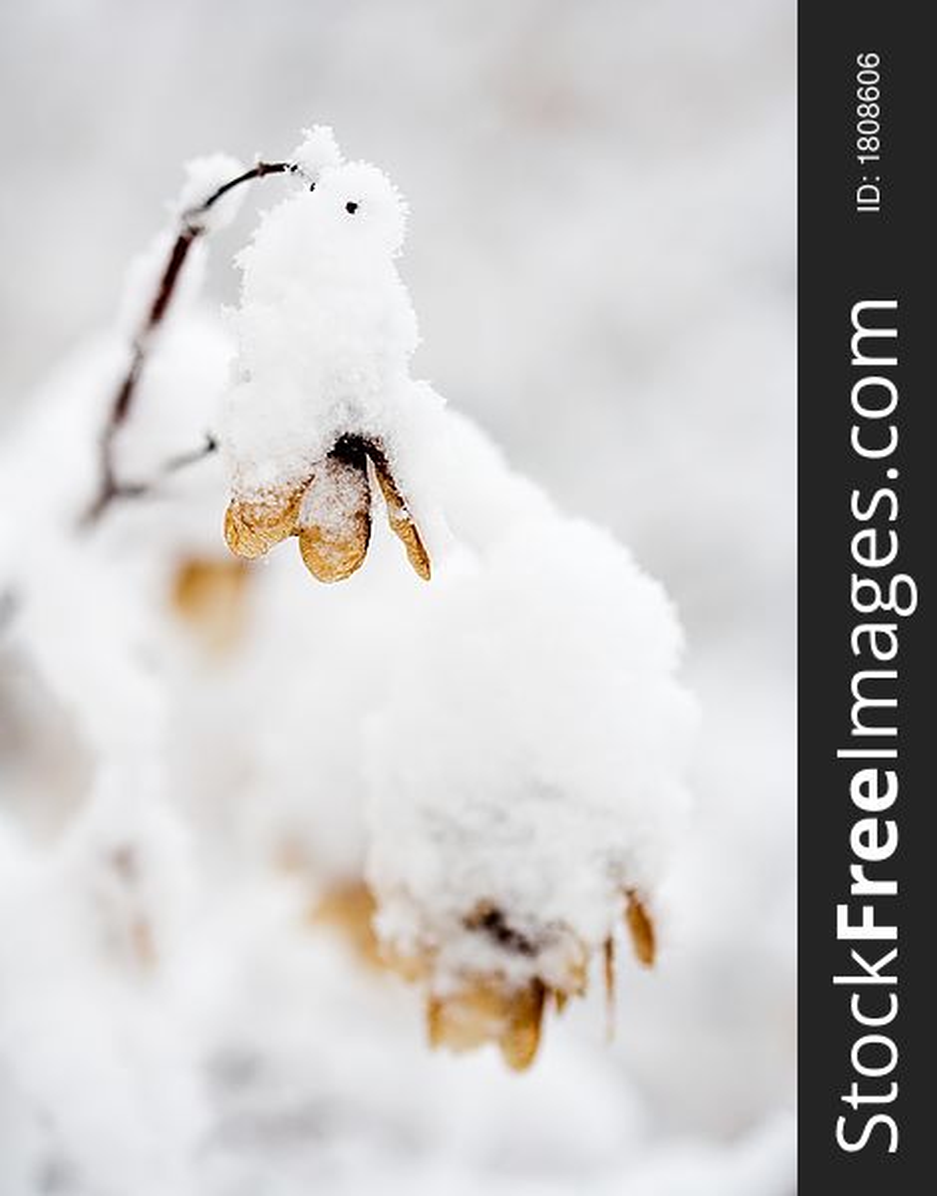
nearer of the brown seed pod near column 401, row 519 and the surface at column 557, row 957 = brown seed pod near column 401, row 519
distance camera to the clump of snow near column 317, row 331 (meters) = 0.34
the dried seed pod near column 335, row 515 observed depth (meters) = 0.35
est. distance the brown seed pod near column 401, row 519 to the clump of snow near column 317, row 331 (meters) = 0.03
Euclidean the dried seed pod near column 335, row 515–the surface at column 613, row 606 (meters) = 0.07
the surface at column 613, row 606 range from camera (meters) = 0.39
